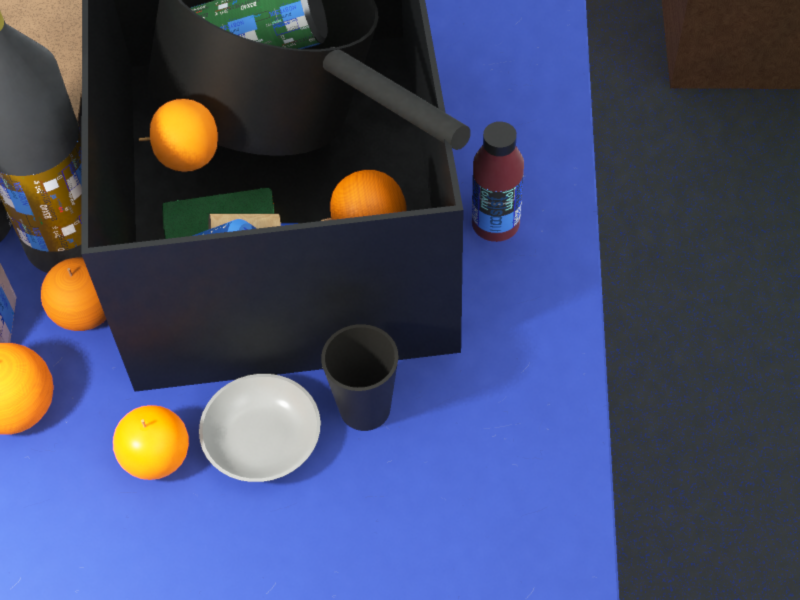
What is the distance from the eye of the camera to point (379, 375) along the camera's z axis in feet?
4.081

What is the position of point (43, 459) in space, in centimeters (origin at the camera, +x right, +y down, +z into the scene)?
(-31.5, 14.1, 124.0)

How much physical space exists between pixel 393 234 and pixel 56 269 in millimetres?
348

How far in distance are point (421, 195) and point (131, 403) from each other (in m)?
0.349

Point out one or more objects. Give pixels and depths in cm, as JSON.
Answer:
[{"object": "cup", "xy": [361, 367], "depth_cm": 124.3}, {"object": "bottle", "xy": [497, 184], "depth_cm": 127.7}]

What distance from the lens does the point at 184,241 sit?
3.588 ft

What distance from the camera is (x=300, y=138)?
4.231 feet

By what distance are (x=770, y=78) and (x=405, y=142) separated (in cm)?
136.3

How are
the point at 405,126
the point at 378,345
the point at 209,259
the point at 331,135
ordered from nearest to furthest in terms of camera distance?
1. the point at 209,259
2. the point at 378,345
3. the point at 331,135
4. the point at 405,126

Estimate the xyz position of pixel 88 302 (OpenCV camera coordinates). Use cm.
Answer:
(-28.2, 0.2, 126.7)

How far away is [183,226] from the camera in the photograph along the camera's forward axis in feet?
4.391

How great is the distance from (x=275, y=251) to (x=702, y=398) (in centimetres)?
129.6

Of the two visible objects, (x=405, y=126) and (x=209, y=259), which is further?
(x=405, y=126)

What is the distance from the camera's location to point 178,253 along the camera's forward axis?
1.105m

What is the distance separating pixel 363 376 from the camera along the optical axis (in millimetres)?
1253

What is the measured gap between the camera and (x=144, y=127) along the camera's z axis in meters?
1.440

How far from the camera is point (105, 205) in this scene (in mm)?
1202

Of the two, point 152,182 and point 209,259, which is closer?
point 209,259
